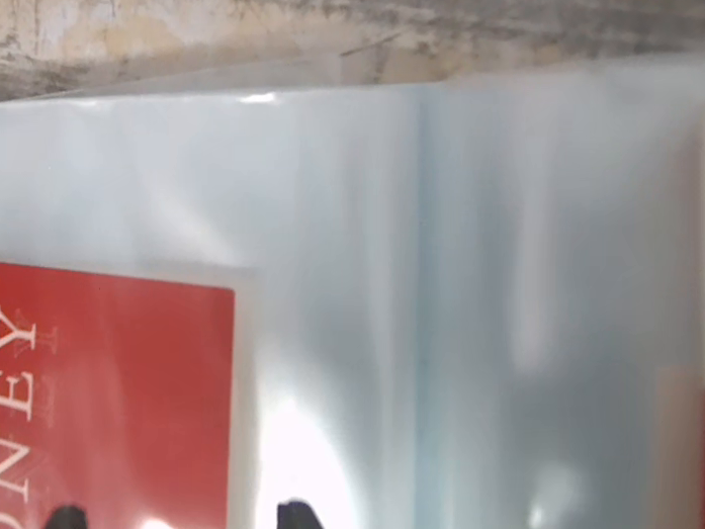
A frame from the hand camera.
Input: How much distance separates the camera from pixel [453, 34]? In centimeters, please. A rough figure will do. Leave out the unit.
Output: 13
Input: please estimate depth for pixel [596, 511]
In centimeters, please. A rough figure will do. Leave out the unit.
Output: 13
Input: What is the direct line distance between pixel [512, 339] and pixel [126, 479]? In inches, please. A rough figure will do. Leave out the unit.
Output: 3
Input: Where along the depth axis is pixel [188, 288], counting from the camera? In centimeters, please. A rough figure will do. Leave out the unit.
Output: 14
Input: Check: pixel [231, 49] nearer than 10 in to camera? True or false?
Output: True
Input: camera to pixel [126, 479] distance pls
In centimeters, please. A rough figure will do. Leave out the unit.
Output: 14
